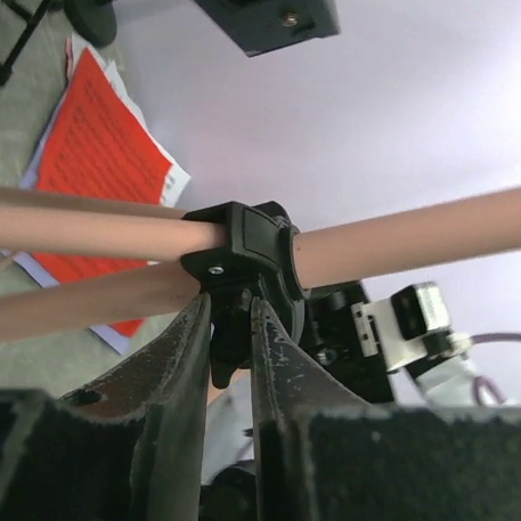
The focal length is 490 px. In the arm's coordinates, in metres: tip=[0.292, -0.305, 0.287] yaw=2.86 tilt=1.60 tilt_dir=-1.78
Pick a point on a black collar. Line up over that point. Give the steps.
Black collar: pixel (244, 249)
Spot straight below the gripper: (232, 308)
Error right in the picture ≈ -0.016 m (as if seen from straight overhead; perspective puts the point's pixel right of the landing spot)
Error up in the picture ≈ 0.008 m
Picture right, in the arm's axes = (cos(yaw), sin(yaw)) = (cos(2.86), sin(2.86)) = (-0.961, 0.278)
Picture up, in the arm's axes = (-sin(yaw), cos(yaw)) = (-0.278, -0.961)
Move = error right · picture right + error up · picture up = -0.016 · (-0.961, 0.278) + 0.008 · (-0.278, -0.961) = (0.013, -0.012) m
Goal = tip + move = (0.292, -0.305) + (0.013, -0.012) = (0.305, -0.317) m
Length of the move = √(0.013² + (-0.012)²) = 0.018 m
Lined up before moving (within 0.02 m)? 0.018 < 0.02, so yes
